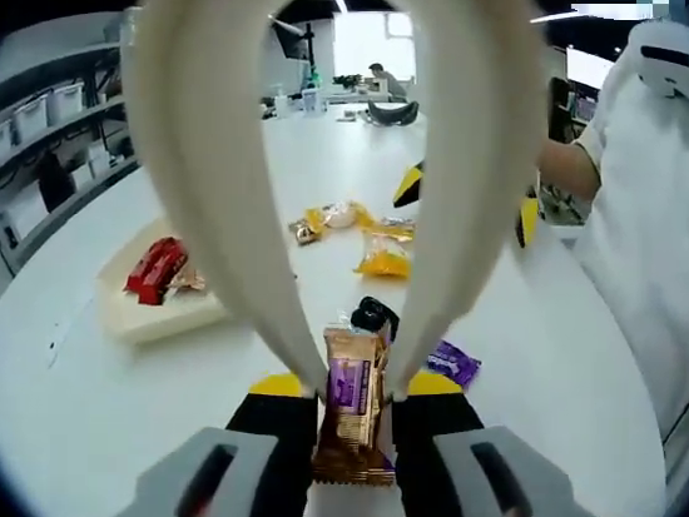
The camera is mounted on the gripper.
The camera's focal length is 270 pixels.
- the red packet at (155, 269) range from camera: 8.4 inches
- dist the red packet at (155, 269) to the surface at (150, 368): 4.1 inches
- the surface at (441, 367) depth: 5.6 inches
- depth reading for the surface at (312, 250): 10.1 inches
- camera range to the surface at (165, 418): 4.7 inches
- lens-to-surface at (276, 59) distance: 118.8 inches
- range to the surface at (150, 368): 5.9 inches
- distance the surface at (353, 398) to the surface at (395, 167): 16.7 inches
